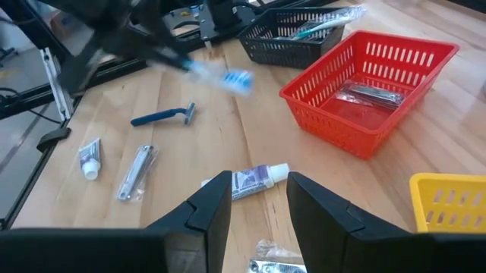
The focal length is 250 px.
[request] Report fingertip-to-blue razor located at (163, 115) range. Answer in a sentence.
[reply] Right now, the blue razor located at (163, 115) is 12 inches from the gripper tips.
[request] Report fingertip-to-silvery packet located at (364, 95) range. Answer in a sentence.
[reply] Right now, the silvery packet located at (364, 95) is 10 inches from the gripper tips.
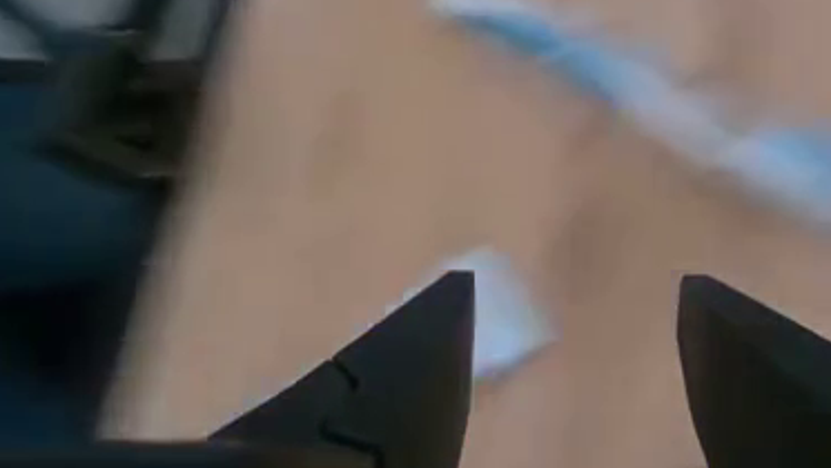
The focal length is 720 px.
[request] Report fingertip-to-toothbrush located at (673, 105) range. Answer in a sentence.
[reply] Right now, the toothbrush located at (673, 105) is 5 inches from the gripper tips.
